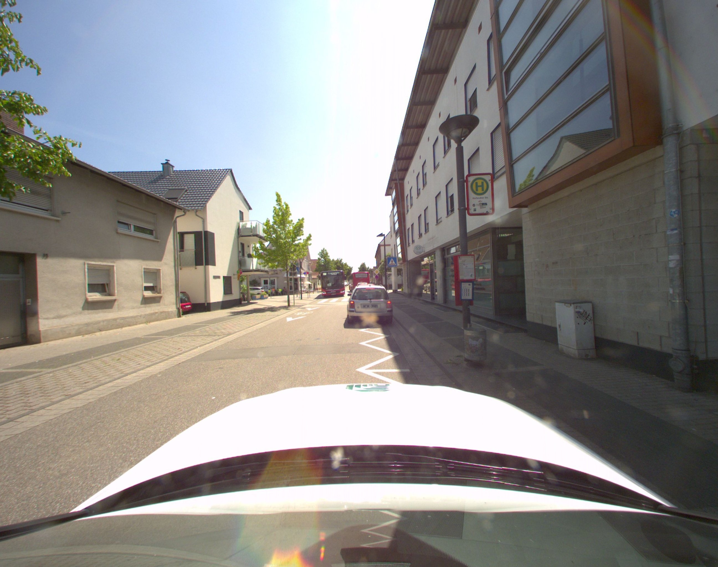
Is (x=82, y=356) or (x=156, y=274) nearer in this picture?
(x=82, y=356)

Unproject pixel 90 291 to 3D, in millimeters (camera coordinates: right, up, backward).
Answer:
(-10319, -344, -10120)

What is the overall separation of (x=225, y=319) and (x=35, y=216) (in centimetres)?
736

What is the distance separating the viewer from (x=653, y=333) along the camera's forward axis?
3.78 m

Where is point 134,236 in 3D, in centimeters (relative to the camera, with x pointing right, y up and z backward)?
(-1021, 198, -1196)

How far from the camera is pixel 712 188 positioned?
3.34 m

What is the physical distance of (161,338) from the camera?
349 inches

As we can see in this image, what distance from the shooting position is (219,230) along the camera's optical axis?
64.8 ft

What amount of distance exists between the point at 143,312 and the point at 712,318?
56.1 ft

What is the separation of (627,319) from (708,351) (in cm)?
87

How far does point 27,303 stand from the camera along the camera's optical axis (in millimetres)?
8269

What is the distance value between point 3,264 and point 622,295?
1493cm

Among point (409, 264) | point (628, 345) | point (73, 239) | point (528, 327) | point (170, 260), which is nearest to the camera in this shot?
point (628, 345)

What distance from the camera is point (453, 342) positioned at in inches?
256

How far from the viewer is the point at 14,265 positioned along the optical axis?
8121mm

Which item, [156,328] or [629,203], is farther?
[156,328]

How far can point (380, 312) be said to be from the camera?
9482 millimetres

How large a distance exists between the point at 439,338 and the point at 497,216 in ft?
13.2

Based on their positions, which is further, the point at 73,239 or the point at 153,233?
the point at 153,233

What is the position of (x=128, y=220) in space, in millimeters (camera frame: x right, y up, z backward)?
(-10430, 2683, -11895)

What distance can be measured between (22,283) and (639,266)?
593 inches

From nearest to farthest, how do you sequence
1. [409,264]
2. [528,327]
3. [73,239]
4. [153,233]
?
[528,327] < [73,239] < [153,233] < [409,264]

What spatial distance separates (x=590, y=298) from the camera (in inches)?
189
